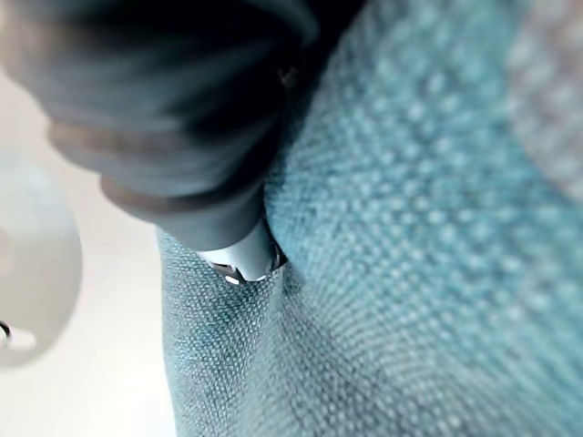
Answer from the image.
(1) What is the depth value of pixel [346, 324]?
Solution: I'd say 0.071 meters.
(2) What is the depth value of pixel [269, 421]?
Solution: I'd say 0.086 meters.
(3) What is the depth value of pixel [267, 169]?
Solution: I'd say 0.075 meters.
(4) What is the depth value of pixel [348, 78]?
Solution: I'd say 0.055 meters.
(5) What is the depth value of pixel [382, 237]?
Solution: I'd say 0.057 meters.
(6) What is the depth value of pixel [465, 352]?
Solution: I'd say 0.053 meters.
